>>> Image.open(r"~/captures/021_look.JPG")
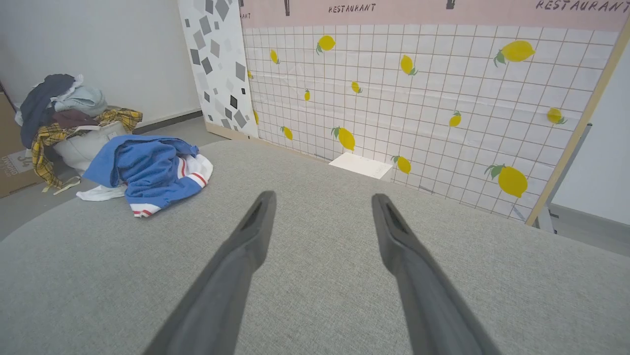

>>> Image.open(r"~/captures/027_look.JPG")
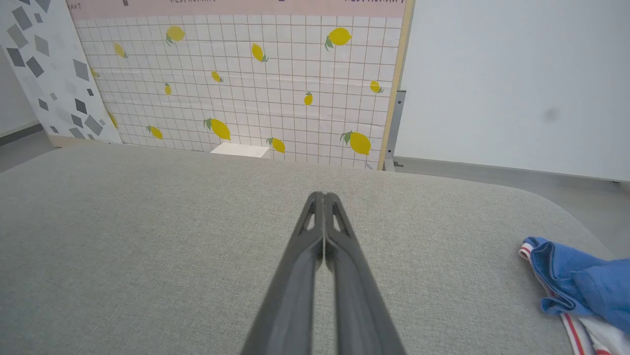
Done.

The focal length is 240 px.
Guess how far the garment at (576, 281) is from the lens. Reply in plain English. 21.7 centimetres from the camera.
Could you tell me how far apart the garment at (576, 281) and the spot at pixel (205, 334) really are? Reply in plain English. The distance is about 34.3 centimetres.
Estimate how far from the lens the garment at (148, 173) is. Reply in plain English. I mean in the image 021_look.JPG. About 39.1 centimetres from the camera.
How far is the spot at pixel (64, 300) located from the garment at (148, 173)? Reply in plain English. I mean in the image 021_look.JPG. Around 19.8 centimetres.
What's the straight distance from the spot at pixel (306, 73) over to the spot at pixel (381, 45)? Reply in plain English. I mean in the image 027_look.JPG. ~25.9 centimetres
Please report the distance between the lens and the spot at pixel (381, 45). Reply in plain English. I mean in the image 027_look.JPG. It's 75.8 centimetres away.
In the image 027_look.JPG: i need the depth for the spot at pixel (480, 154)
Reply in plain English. Maybe 104.6 centimetres.
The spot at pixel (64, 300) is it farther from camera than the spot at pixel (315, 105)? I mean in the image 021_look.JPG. no
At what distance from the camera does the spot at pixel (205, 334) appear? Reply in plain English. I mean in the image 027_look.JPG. 20.8 centimetres.
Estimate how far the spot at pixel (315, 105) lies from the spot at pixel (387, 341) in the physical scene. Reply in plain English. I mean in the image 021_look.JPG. 95.7 centimetres
